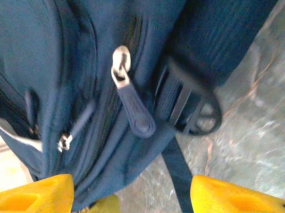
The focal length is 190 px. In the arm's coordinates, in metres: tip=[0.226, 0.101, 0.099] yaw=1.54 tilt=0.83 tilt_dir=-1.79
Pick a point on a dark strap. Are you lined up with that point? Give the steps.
Dark strap: pixel (181, 177)
Where the gripper would land if it went straight down: (211, 133)
Gap right in the image ≈ -0.022 m
Gap up in the image ≈ -0.052 m
Image right, in the arm's axes = (cos(yaw), sin(yaw)) = (cos(1.54), sin(1.54)) = (0.031, 1.000)
Image up, in the arm's axes = (-sin(yaw), cos(yaw)) = (-1.000, 0.031)
Move = gap right × image right + gap up × image up = -0.022 × (0.031, 1.000) + (-0.052) × (-1.000, 0.031) = (0.051, -0.024) m
New position = tip + move = (0.226, 0.101) + (0.051, -0.024) = (0.277, 0.077) m
Distance to move = √(0.051² + (-0.024)²) = 0.056 m
Lined up (within 0.02 m)? 0.056 ≥ 0.02, so no
